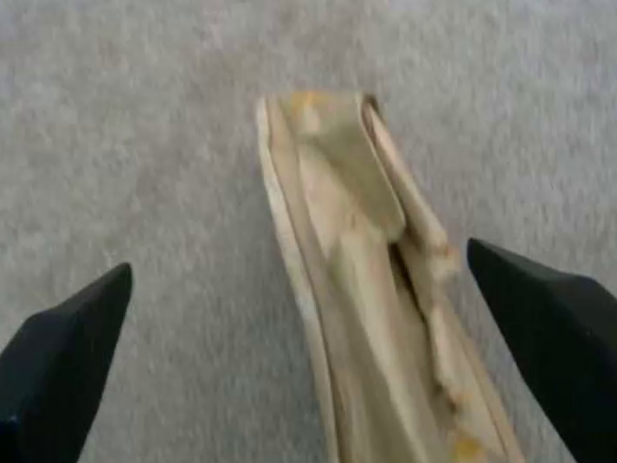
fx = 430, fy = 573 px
Question: Taking depth into account, what's the distance between point [136, 84] and point [41, 54]?
(A) 6.9 centimeters
(B) 3.8 centimeters
Answer: A

Question: Find the distance between point [136, 84] and the camera.
(A) 23.9 centimeters
(B) 15.5 centimeters
Answer: A

Question: Say whether point [41, 54] is located less than 60 centimeters from the camera that shot this.
(A) Yes
(B) No
Answer: A

Question: Who's closer to the camera, point [151, 260] or point [330, 60]?
(A) point [151, 260]
(B) point [330, 60]
Answer: A

Question: How far off is point [478, 212] from whoever took this picture?
(A) 21.0 centimeters
(B) 39.6 centimeters
(C) 74.9 centimeters
(D) 11.1 centimeters
Answer: A

Question: Depth estimate for point [261, 298], please.
(A) 26.8 centimeters
(B) 18.9 centimeters
Answer: B

Question: From where this photo was taken, how far away is point [30, 204]?
(A) 33.6 centimeters
(B) 20.5 centimeters
Answer: B

Question: Distance of point [151, 260] relative to point [330, 60]?
(A) 13.2 centimeters
(B) 6.3 centimeters
Answer: A

